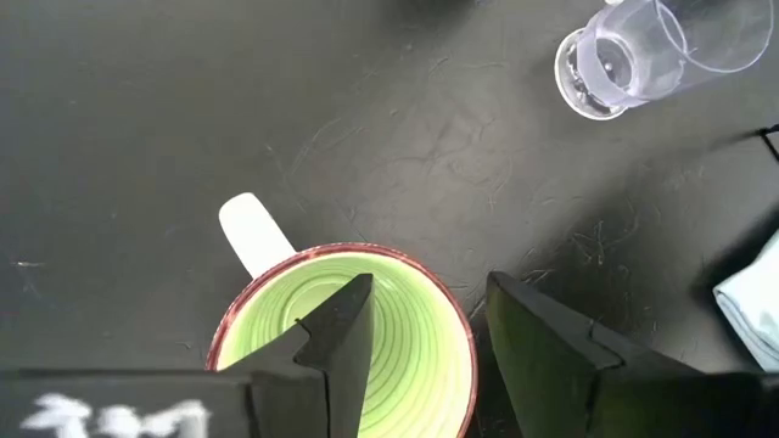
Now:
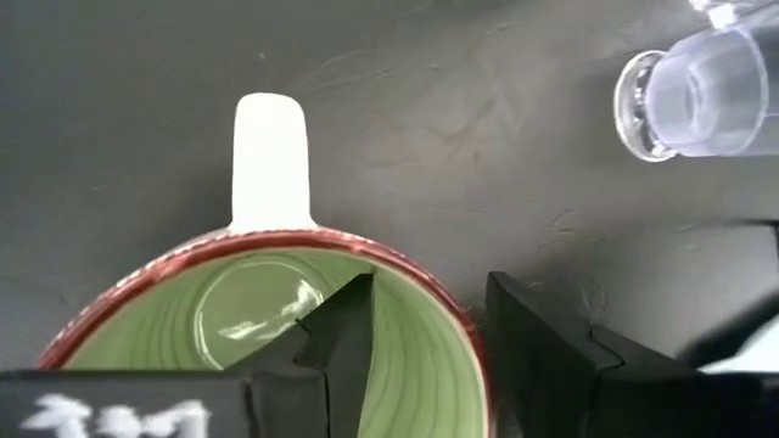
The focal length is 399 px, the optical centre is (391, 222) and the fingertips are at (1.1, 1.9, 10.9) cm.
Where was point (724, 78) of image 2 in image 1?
[643, 33]
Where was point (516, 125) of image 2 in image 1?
[475, 131]
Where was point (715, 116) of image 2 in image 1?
[648, 65]
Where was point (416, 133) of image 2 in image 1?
[395, 164]
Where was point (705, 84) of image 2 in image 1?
[629, 42]
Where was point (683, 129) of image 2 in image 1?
[614, 91]
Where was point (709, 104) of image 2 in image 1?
[639, 57]
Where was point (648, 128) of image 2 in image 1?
[591, 96]
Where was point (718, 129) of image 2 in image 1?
[654, 75]
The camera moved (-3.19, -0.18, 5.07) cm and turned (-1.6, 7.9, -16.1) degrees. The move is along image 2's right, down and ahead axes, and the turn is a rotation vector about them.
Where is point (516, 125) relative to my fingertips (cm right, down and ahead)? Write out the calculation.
Same point in image 1: (475, 131)
Lens distortion: small
With the camera's turn undone = (475, 131) rotated by (1.6, -7.9, 16.1) degrees = (443, 140)
Parallax in x = 443 - 516 = -73 px
Pixels from centre = 443 - 391 = 52 px
Depth = (focal length * move right - pixels from centre * move ahead) / parallax = (399 * (-3.19) - 52 * 5.07) / (-73) = (-1272.81 - 263.64) / (-73) = -1536.45 / (-73) = 21.0 cm
Right of the camera = (x - centre x) * depth / focal length = (516 - 391) * 21.0 / 399 = 6.6 cm
Down from the camera = (y - centre y) * depth / focal length = (125 - 222) * 21.0 / 399 = -5.1 cm
From the fingertips = (right, down, depth) - fingertips = (6.6, -5.1, 21.0) - (1.1, 1.9, 10.9) = (5.5, -7.0, 10.1) cm
Would closing now pinch that exact spot? no
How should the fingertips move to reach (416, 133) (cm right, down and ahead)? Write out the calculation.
Same point in image 1: (395, 164)
Lens distortion: small
With the camera's turn undone = (395, 164) rotated by (1.6, -7.9, 16.1) degrees = (358, 148)
Parallax in x = 358 - 416 = -58 px
Pixels from centre = 358 - 391 = -33 px
Depth = (focal length * move right - pixels from centre * move ahead) / parallax = (399 * (-3.19) - (-33) * 5.07) / (-58) = (-1272.81 - (-167.31)) / (-58) = -1105.5 / (-58) = 19.1 cm
Right of the camera = (x - centre x) * depth / focal length = (416 - 391) * 19.1 / 399 = 1.2 cm
Down from the camera = (y - centre y) * depth / focal length = (133 - 222) * 19.1 / 399 = -4.3 cm
From the fingertips = (right, down, depth) - fingertips = (1.2, -4.3, 19.1) - (1.1, 1.9, 10.9) = (0.1, -6.2, 8.2) cm
Would closing now pinch that exact spot? no
